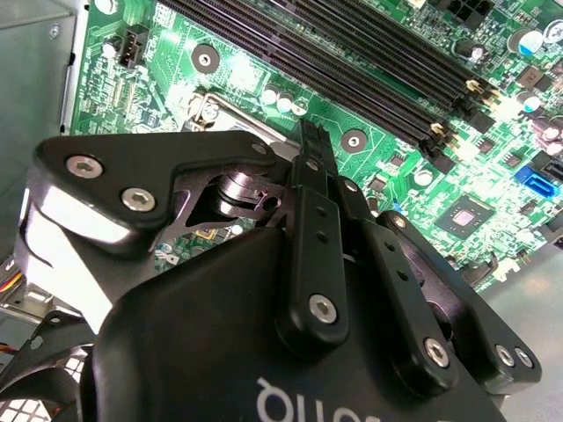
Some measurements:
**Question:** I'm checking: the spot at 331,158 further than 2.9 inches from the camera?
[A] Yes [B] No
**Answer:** A

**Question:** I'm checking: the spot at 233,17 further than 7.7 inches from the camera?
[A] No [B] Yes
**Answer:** A

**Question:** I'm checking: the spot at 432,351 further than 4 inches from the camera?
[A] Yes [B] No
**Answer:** B

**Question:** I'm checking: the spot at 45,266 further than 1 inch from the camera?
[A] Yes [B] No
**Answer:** A

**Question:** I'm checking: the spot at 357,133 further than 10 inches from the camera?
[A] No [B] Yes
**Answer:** A

